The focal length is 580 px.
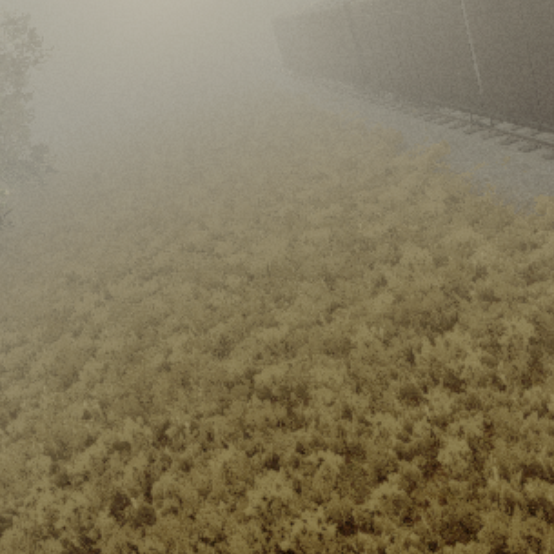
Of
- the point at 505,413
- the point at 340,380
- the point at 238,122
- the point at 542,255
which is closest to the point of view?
the point at 505,413

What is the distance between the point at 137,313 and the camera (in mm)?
14639

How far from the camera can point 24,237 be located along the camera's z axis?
2472 cm

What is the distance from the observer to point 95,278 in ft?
57.9

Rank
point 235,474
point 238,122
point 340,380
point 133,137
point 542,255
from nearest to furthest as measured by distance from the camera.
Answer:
point 235,474 < point 340,380 < point 542,255 < point 238,122 < point 133,137

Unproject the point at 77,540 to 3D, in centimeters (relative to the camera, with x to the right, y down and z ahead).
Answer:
(-288, 364, 888)

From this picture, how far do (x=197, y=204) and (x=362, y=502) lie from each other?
591 inches

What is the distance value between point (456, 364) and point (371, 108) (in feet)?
62.9

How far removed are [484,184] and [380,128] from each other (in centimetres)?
723

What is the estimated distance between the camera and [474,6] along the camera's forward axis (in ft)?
45.8

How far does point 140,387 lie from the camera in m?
11.5

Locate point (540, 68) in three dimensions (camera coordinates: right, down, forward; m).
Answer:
(5.81, -4.68, 12.66)

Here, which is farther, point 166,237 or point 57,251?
point 57,251

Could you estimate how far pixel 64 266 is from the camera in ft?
63.5

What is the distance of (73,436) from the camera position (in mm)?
10714

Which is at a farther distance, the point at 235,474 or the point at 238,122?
the point at 238,122

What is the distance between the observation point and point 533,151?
51.2 feet

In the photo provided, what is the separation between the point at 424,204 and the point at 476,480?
817cm

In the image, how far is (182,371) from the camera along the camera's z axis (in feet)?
37.2

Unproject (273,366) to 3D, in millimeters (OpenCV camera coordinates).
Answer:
(-95, 1427, 10407)

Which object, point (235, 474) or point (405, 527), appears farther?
point (235, 474)

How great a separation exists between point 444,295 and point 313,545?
5.72 meters

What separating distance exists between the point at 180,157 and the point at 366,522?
25101mm
